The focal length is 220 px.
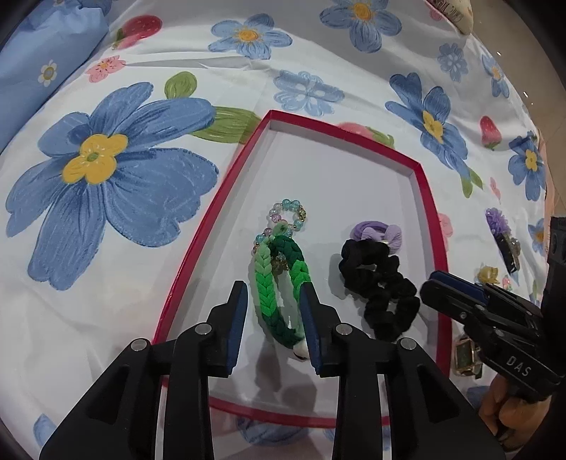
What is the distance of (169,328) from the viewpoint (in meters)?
0.115

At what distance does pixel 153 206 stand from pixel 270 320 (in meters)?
0.126

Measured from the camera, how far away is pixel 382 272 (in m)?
0.154

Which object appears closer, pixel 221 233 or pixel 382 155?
pixel 221 233

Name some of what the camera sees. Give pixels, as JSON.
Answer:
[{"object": "green braided bracelet", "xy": [279, 283]}]

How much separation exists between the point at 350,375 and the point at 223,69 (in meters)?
0.378

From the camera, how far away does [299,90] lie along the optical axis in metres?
0.287

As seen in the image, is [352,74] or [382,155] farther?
[352,74]

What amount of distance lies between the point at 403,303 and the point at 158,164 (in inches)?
9.66

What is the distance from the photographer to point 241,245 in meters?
0.166

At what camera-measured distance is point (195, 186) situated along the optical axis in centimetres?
17.8

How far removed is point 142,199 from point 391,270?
21.2cm

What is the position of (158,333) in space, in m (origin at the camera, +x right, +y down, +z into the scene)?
(-0.066, 0.058, 0.103)

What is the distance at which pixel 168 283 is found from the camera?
136 mm

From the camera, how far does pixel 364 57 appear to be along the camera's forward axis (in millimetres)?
298

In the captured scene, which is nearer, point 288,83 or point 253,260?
point 253,260

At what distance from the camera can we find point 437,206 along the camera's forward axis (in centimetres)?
24.3

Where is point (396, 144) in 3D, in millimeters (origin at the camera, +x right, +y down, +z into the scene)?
(187, -134, 273)
